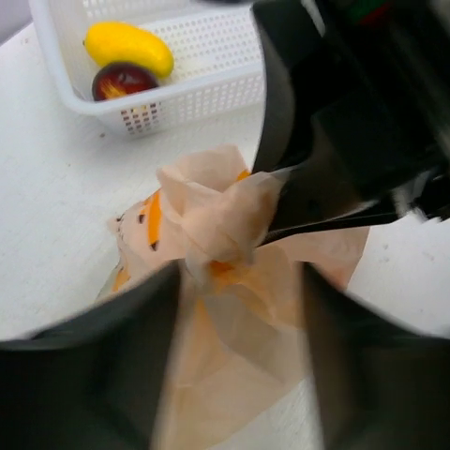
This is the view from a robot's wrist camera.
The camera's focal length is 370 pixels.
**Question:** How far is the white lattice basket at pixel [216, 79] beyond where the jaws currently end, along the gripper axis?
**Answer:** 28.1 centimeters.

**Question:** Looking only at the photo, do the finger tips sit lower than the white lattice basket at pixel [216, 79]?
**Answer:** Yes.

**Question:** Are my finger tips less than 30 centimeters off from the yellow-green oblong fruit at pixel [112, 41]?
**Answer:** No.

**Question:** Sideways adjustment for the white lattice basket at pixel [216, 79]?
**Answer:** Left 3.6 centimeters.

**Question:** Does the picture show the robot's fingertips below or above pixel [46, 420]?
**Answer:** Above.

